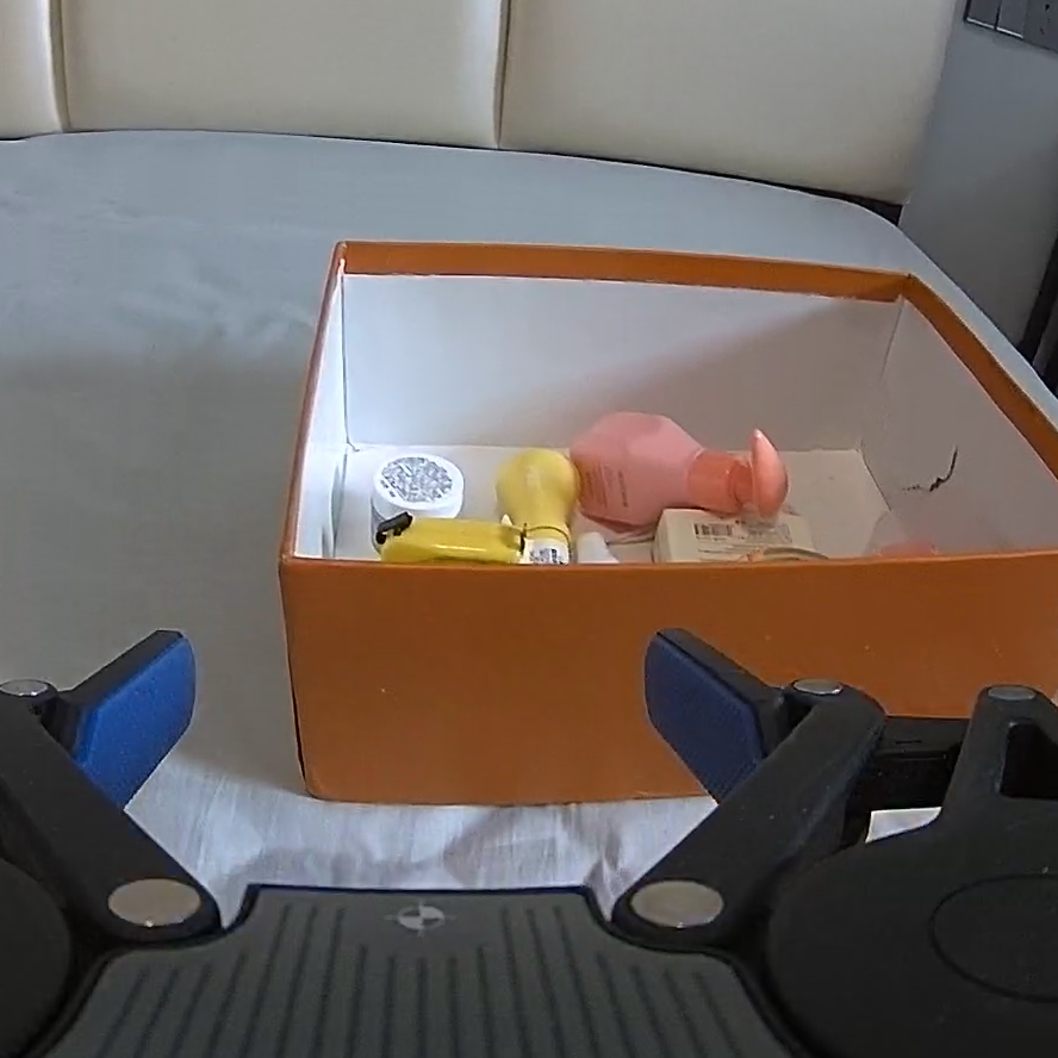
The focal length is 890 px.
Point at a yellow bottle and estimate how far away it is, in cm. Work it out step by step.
Position in the image: (535, 498)
Edge pixels: (498, 503), (574, 507)
Apparent size = sqrt((574 - 498)^2 + (507 - 503)^2) = 76 px
Real size: about 3.4 cm
Depth = focal length * real size / apparent size = 890 * 3.4 / 76 = 39.8 cm
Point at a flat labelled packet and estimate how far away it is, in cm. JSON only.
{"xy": [726, 537], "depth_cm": 36.3}
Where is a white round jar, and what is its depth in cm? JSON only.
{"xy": [416, 486], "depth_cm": 38.5}
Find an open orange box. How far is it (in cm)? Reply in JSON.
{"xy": [511, 663], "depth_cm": 24.9}
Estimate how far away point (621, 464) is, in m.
0.39
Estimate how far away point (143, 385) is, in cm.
50.4
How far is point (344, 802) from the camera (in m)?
0.29
